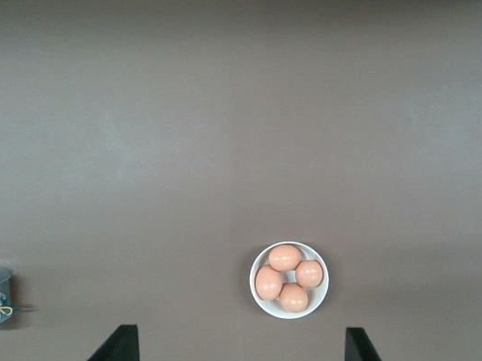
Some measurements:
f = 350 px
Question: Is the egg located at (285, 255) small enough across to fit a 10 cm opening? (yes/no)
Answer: yes

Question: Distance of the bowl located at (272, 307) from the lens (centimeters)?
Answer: approximately 55 cm

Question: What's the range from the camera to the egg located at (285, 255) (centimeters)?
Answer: approximately 53 cm

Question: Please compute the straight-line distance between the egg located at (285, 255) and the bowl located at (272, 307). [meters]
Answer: approximately 0.09 m

